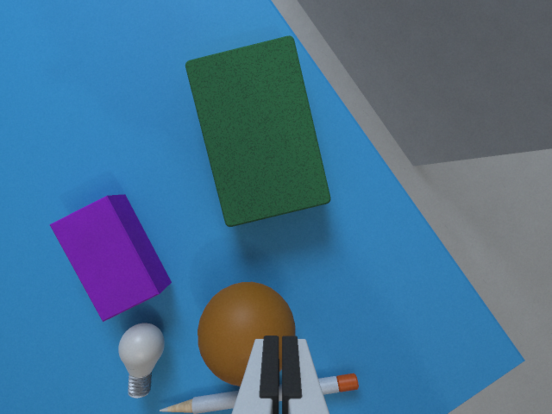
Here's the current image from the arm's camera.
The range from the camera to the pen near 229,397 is 0.22 metres.
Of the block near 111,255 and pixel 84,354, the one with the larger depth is pixel 84,354.
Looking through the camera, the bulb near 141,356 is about 0.20 metres away.
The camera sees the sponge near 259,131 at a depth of 0.19 metres.
